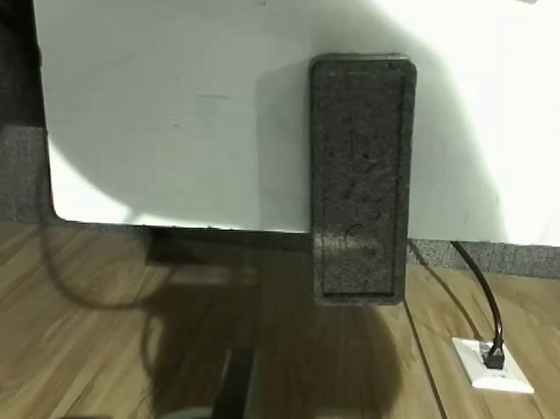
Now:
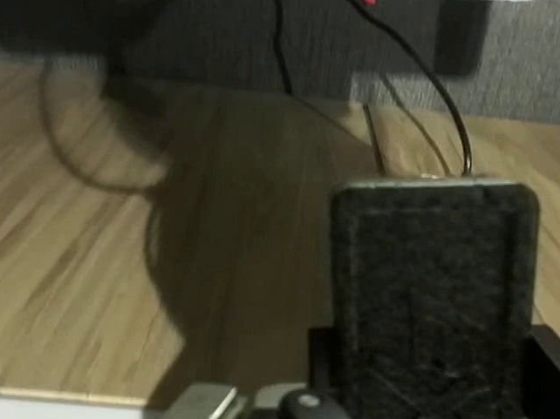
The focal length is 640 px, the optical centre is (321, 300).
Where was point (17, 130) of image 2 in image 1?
[73, 296]
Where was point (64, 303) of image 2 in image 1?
out of view
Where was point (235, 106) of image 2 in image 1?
[271, 267]
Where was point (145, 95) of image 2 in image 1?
[187, 257]
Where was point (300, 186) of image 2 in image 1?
[339, 351]
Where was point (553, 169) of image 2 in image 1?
out of view
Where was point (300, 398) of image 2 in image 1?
on the gripper
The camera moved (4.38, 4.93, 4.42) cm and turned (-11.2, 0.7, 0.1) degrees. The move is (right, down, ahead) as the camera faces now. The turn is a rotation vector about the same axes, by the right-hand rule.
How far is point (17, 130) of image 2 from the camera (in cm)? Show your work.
In image 1: (73, 296)
Lens distortion: small
Without the rotation = (73, 296) rotated by (11.2, -0.7, -0.1) degrees = (59, 169)
Shift in x = 59 - 17 = 42 px
Pixels from centre = 59 - 321 = -262 px
Depth = (focal length × move right - pixels from centre × move ahead) / shift = (640 × 4.38 - (-262) × 4.42) / 42 = (2803.2 - (-1158.04)) / 42 = 3961.24 / 42 = 94.3 cm
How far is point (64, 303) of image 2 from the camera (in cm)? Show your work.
In image 1: out of view, so can't triangulate
Depth by eye ≈ 59.2 cm
